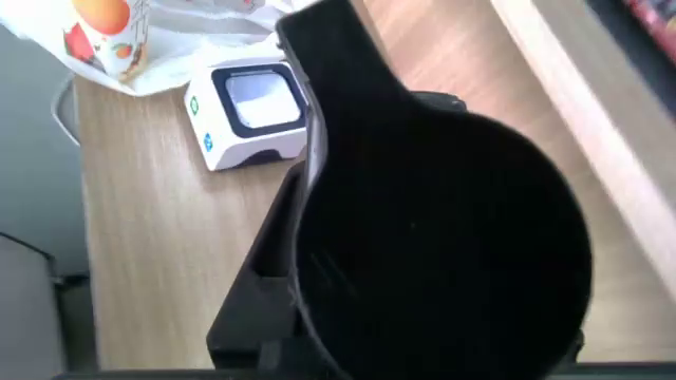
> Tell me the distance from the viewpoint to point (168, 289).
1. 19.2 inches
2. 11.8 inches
2. 11.8 inches
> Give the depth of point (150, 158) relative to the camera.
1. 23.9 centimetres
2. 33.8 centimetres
2. 33.8 centimetres
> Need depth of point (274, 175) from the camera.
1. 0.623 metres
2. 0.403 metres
2. 0.403 metres
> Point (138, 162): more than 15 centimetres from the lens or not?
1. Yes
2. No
1. Yes
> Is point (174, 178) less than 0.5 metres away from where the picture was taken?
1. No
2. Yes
2. Yes
